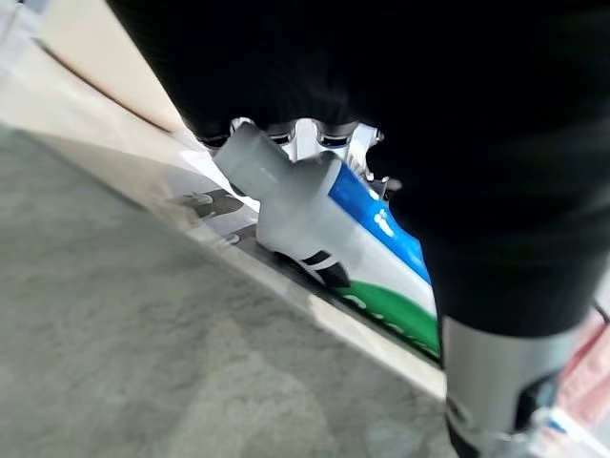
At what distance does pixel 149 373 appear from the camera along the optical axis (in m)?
0.11

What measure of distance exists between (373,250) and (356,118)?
9.7cm

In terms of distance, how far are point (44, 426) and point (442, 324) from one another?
112mm

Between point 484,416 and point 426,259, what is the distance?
44 millimetres

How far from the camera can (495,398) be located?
7.0cm

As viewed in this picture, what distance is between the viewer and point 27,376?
0.09 m

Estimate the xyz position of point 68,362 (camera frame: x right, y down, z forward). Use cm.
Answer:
(-8.0, 3.7, 9.6)

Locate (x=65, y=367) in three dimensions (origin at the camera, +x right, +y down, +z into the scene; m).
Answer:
(-0.079, 0.039, 0.094)

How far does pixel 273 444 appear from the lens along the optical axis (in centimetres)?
12.0

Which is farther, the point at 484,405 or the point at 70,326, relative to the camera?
the point at 70,326

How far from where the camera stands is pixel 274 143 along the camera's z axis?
142mm

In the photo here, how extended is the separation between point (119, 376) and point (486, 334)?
11.3 cm

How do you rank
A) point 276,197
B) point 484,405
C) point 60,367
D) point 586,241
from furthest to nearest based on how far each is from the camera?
point 276,197 > point 60,367 > point 484,405 > point 586,241

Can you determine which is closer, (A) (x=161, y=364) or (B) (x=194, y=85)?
(B) (x=194, y=85)

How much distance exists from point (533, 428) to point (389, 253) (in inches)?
3.96

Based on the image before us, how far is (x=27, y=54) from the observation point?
0.15 m

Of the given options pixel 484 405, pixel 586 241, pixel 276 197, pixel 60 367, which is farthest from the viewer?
pixel 276 197

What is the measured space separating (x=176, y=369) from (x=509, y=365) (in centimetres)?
10.9

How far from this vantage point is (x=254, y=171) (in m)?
0.14

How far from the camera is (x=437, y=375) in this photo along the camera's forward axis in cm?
19.6

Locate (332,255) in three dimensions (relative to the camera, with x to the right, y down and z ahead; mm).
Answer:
(11, 4, 160)

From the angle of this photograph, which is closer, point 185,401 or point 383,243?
point 185,401

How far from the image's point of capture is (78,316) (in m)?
0.10
